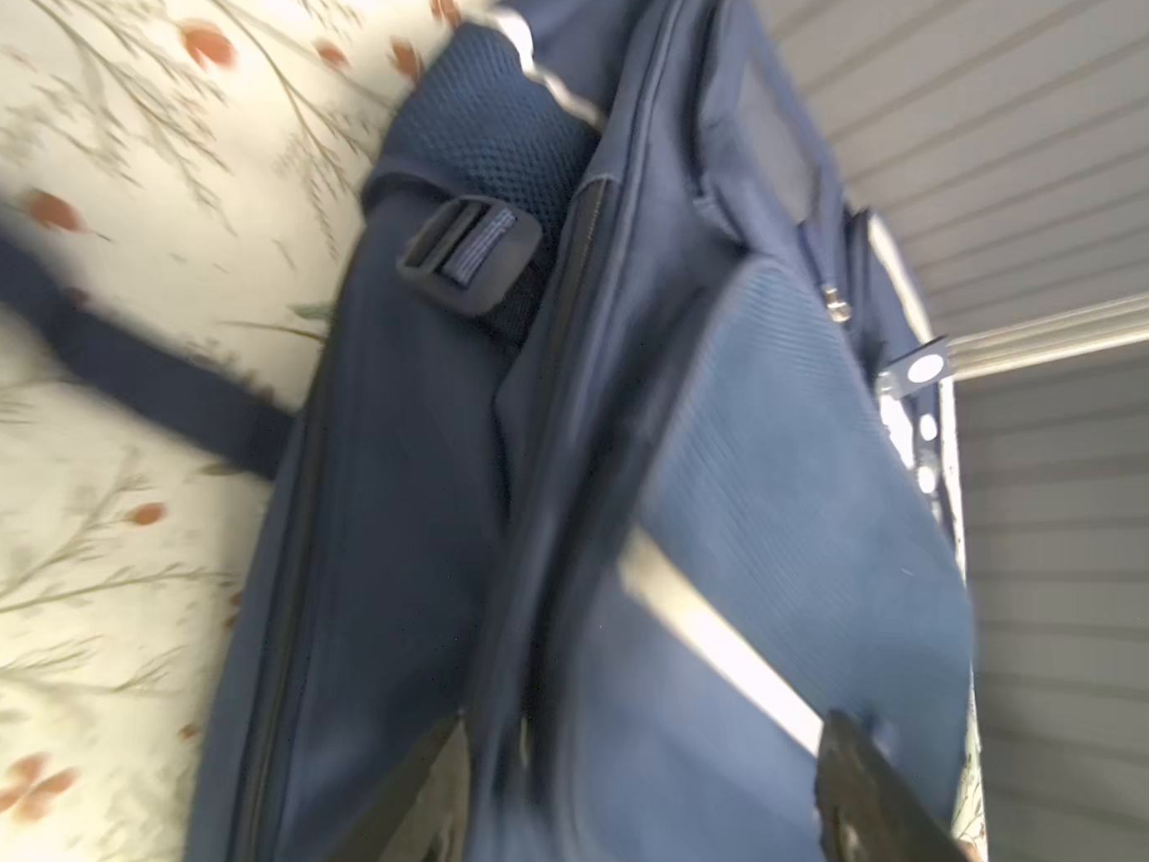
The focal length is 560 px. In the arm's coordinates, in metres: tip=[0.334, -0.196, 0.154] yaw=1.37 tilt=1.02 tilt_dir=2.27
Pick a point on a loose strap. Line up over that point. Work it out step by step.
Loose strap: pixel (102, 341)
Where the gripper would land: (495, 711)
Gap right in the image ≈ -0.074 m
Gap up in the image ≈ 0.088 m
Image right, in the arm's axes = (cos(yaw), sin(yaw)) = (cos(1.37), sin(1.37)) = (0.199, 0.980)
Image up, in the arm's axes = (-sin(yaw), cos(yaw)) = (-0.980, 0.199)
Move = gap right × image right + gap up × image up = -0.074 × (0.199, 0.980) + 0.088 × (-0.980, 0.199) = (-0.101, -0.055) m
Goal = tip + move = (0.334, -0.196) + (-0.101, -0.055) = (0.233, -0.251) m
Distance to move = √((-0.101)² + (-0.055)²) = 0.115 m
Already lined up (within 0.02 m)? 0.115 ≥ 0.02, so no
